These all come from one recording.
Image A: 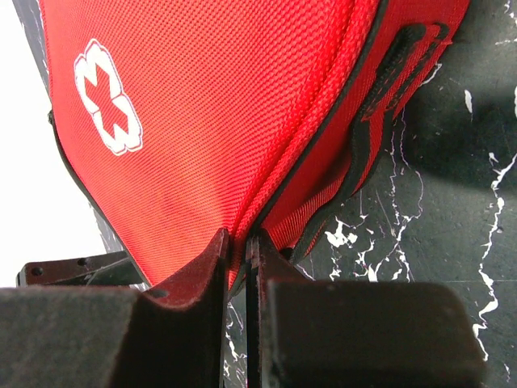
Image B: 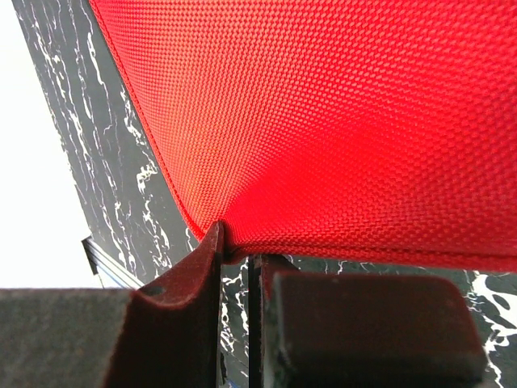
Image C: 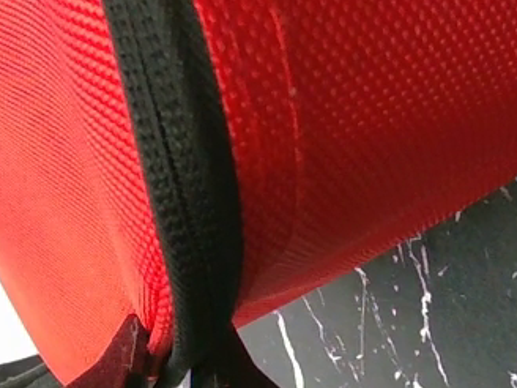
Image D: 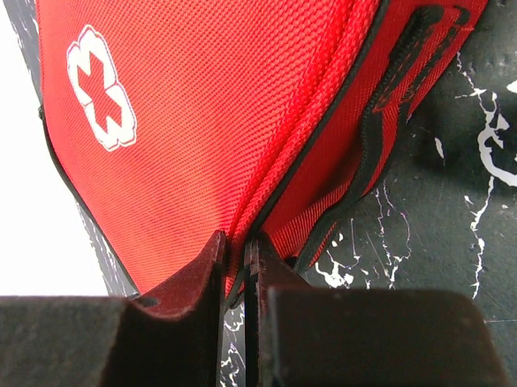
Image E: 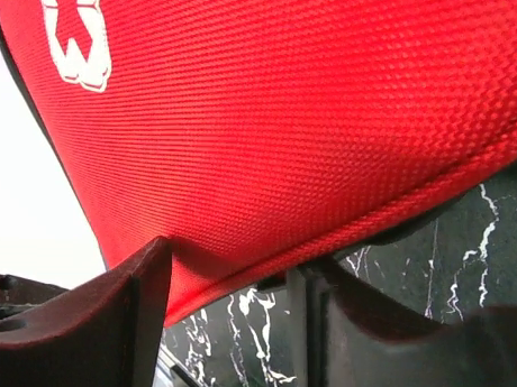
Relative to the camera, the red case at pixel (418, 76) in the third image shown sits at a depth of 0.086 m.
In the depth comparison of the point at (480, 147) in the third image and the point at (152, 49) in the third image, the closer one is the point at (152, 49) in the third image.
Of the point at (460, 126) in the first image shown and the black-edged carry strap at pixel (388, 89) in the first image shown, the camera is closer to the black-edged carry strap at pixel (388, 89) in the first image shown.
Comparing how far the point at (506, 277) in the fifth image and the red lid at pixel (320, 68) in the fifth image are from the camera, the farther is the point at (506, 277) in the fifth image.
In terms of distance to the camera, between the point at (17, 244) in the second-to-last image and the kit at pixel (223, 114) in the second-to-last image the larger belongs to the point at (17, 244) in the second-to-last image.
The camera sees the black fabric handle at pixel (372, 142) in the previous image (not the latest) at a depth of 0.126 m.
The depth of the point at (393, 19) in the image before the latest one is 0.091 m.
